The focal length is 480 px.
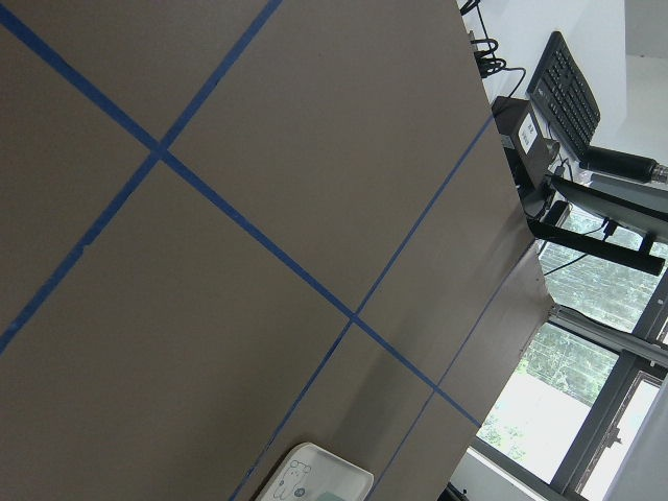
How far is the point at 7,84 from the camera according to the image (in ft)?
1.093

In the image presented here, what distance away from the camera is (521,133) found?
951 mm

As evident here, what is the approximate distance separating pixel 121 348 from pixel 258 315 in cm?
16.1

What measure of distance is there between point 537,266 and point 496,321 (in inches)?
7.04

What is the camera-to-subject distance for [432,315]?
2.927 feet

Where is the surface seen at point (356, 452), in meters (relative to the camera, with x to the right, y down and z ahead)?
(0.041, 0.363, 0.879)

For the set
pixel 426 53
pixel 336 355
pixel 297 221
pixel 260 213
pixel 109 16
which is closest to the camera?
pixel 109 16

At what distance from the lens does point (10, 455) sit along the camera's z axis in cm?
43.1

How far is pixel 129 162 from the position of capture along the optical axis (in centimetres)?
41.1

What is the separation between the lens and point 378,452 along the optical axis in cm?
94.3

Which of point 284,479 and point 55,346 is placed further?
point 284,479

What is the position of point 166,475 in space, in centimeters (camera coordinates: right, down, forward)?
(-19.8, 26.3, 57.2)

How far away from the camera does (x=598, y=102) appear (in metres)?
1.284

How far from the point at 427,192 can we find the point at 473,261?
0.828 feet

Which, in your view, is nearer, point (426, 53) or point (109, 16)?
point (109, 16)

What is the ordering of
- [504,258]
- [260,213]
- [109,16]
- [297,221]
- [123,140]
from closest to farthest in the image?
[109,16] → [123,140] → [260,213] → [297,221] → [504,258]

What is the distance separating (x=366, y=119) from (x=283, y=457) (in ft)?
1.644

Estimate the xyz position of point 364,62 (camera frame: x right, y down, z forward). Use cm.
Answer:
(3.5, -21.8, 55.4)

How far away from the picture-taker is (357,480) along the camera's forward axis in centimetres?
91.1

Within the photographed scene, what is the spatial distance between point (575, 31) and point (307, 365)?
92.1cm

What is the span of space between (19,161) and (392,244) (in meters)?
0.492

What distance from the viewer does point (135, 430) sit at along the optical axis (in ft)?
1.696
